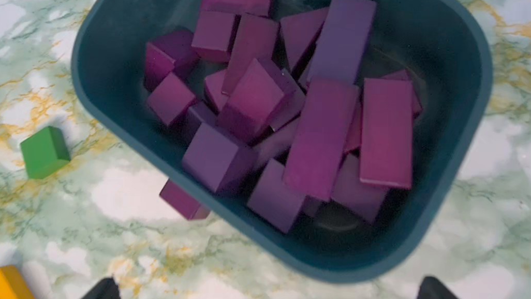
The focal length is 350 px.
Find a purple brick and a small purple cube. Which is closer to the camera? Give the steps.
Purple brick: at (313, 159), depth ~ 20.2 cm
Small purple cube: at (172, 98), depth ~ 25.1 cm
Depths: 20.2 < 25.1
Answer: purple brick
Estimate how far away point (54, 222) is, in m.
0.276
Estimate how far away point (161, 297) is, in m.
0.247
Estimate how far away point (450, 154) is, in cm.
18.0
